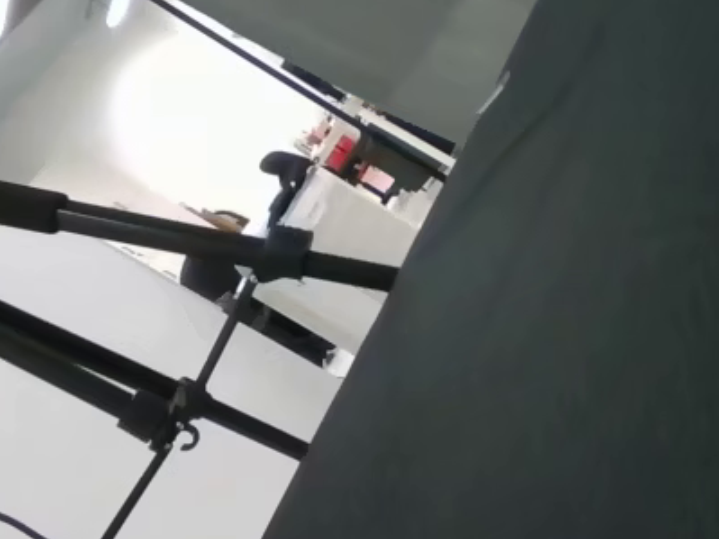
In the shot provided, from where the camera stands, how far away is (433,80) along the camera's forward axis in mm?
1788

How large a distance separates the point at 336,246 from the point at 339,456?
6.369 feet

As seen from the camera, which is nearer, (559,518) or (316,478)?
(559,518)

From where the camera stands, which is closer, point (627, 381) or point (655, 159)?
point (627, 381)

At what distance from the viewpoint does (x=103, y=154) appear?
7630 mm

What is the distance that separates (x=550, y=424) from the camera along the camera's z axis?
30.4 cm

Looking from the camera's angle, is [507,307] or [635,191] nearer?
[635,191]

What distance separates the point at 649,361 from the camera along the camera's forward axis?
26.4 centimetres

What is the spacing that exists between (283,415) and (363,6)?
1.051m

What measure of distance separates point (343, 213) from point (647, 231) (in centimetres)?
224.2

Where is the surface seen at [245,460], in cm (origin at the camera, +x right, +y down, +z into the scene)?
(-22.4, 38.0, 224.1)

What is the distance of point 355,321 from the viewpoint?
286.4 cm

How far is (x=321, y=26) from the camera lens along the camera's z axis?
1781 mm

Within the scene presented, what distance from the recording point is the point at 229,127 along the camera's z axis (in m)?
7.612

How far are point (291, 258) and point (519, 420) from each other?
44.7 centimetres

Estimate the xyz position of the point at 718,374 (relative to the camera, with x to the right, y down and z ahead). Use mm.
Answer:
(75, 22, 227)

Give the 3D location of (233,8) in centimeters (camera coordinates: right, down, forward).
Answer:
(-20.6, -42.9, 181.0)

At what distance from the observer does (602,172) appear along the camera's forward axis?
0.401 meters

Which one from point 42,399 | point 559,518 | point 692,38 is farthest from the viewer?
point 42,399

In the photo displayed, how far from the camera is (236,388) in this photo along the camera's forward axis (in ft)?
7.970

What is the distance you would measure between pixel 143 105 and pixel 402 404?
7.373 metres

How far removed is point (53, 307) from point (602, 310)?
2.109 metres

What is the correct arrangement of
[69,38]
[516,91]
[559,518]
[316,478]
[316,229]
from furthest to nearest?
[69,38], [316,229], [516,91], [316,478], [559,518]
